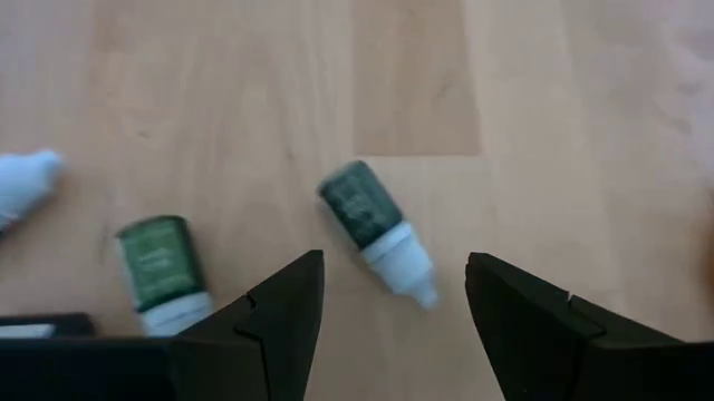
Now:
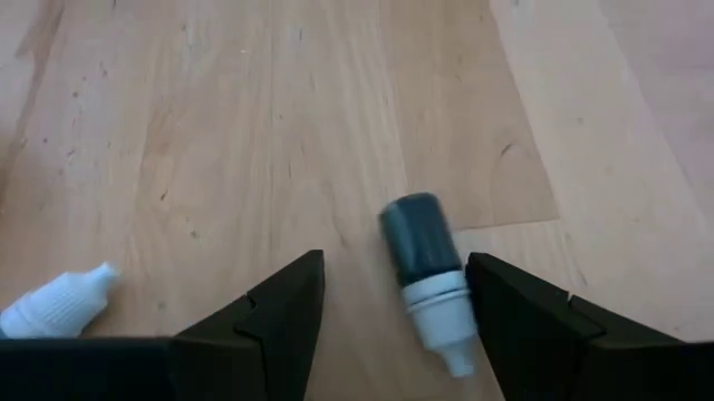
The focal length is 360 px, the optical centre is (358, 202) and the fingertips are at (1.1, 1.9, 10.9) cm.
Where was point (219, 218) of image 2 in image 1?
[168, 122]
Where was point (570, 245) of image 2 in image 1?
[487, 179]
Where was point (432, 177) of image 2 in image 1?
[375, 105]
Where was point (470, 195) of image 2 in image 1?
[407, 126]
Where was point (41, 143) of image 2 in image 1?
out of view
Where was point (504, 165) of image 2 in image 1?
[441, 102]
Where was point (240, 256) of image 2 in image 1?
[189, 161]
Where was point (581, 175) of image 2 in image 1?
[506, 119]
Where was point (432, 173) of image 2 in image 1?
[376, 101]
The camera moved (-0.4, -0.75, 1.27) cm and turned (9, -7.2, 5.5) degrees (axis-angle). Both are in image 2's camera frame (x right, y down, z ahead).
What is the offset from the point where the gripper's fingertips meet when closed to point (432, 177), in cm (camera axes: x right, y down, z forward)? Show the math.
In image 1: (375, 105)
Lens distortion: small
Without the rotation = (375, 105) rotated by (-9, 7.2, -5.5) degrees = (413, 160)
Disparity in x = 413 - 432 = -19 px
Pixels from centre = 413 - 358 = 55 px
Depth = (focal length * move right - pixels from centre * move ahead) / disparity = (360 * (-0.4) - 55 * 1.27) / (-19) = (-144 - 69.85) / (-19) = -213.85 / (-19) = 11.3 cm
Right of the camera = (x - centre x) * depth / focal length = (432 - 358) * 11.3 / 360 = 2.3 cm
Down from the camera = (y - centre y) * depth / focal length = (177 - 202) * 11.3 / 360 = -0.8 cm
Offset = (right, down, depth) - fingertips = (2.3, -0.8, 11.3) - (1.1, 1.9, 10.9) = (1.2, -2.7, 0.4) cm
Between the fingers? no
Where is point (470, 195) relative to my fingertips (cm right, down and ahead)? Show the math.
In image 1: (407, 126)
Lens distortion: small
Without the rotation = (407, 126) rotated by (-9, 7.2, -5.5) degrees = (448, 176)
Disparity in x = 448 - 470 = -22 px
Pixels from centre = 448 - 358 = 90 px
Depth = (focal length * move right - pixels from centre * move ahead) / disparity = (360 * (-0.4) - 90 * 1.27) / (-22) = (-144 - 114.3) / (-22) = -258.3 / (-22) = 11.7 cm
Right of the camera = (x - centre x) * depth / focal length = (470 - 358) * 11.7 / 360 = 3.6 cm
Down from the camera = (y - centre y) * depth / focal length = (195 - 202) * 11.7 / 360 = -0.2 cm
Offset = (right, down, depth) - fingertips = (3.6, -0.2, 11.7) - (1.1, 1.9, 10.9) = (2.5, -2.1, 0.8) cm
Between the fingers? maybe
